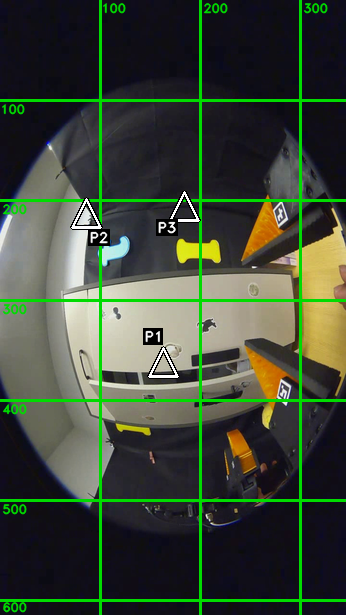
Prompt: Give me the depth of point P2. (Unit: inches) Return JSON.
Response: {"estimate_in": 39.4}

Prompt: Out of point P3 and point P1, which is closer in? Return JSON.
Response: {"estimate": "point P1"}

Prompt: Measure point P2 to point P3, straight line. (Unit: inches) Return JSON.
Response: {"estimate_in": 40.3}

